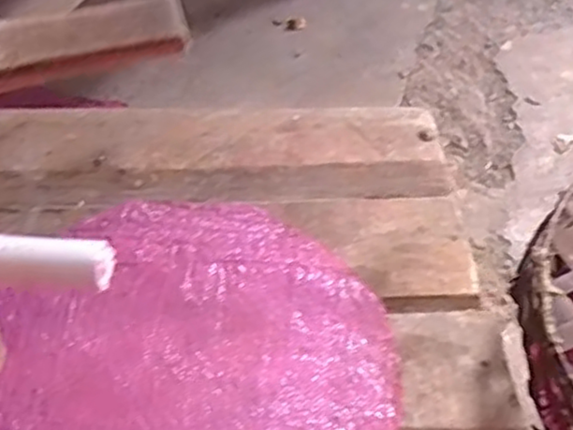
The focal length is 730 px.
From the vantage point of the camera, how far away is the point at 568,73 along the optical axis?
1331 mm

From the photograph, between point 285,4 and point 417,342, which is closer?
point 417,342

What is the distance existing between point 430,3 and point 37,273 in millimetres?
1246

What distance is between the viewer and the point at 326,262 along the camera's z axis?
63.9cm

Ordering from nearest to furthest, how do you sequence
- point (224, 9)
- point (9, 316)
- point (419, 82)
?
point (9, 316) < point (419, 82) < point (224, 9)

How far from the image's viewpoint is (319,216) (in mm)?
678

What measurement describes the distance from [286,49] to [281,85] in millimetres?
111

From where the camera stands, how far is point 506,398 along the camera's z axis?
56.1cm

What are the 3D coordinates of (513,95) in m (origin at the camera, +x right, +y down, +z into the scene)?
(0.415, -0.219, 1.314)

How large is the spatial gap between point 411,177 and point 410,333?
0.598ft

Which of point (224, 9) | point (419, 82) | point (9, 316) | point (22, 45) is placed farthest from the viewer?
point (224, 9)

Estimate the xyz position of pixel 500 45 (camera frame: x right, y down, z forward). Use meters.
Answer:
(0.423, -0.335, 1.424)

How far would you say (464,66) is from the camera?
1375 millimetres

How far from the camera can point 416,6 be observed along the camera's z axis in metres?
1.485

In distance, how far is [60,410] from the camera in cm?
55.0

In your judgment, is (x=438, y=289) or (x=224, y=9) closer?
(x=438, y=289)

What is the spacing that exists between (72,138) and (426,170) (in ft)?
1.177

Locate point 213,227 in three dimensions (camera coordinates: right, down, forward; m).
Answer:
(-0.066, 0.011, 0.668)

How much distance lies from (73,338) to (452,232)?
1.137 feet

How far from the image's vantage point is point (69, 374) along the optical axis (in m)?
0.568

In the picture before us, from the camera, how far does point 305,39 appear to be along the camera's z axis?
141.4cm

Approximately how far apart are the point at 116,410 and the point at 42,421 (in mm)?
54

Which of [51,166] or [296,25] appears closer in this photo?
[51,166]
